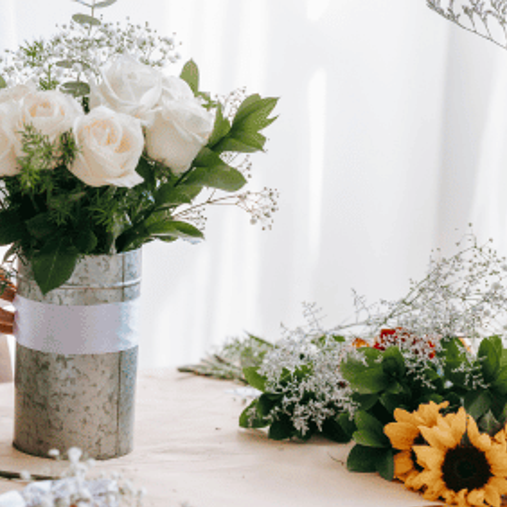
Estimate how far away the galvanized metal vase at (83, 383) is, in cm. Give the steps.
Endpoints: (104, 254), (96, 459)
True size ≈ 21.5 cm
Size in pixels = √((104 - 96)² + (459 - 254)²) = 205 px
Focal length ≈ 2310 px
Distance = focal length · true size / size in pixels = 2310 · 21.5 / 205 = 242.3 cm
